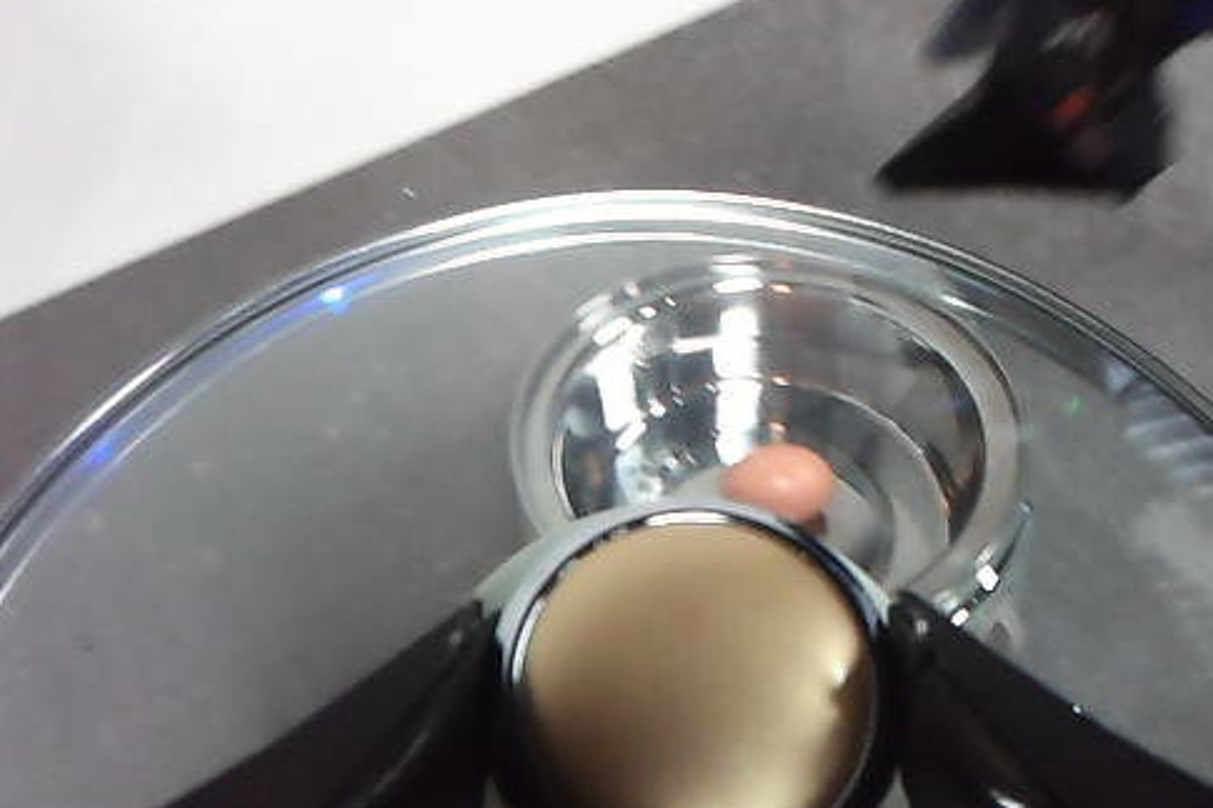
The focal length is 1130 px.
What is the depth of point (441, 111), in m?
0.89
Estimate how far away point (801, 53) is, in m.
0.94
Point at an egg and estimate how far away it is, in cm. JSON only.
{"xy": [781, 479], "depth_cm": 52.7}
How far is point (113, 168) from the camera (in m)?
0.76
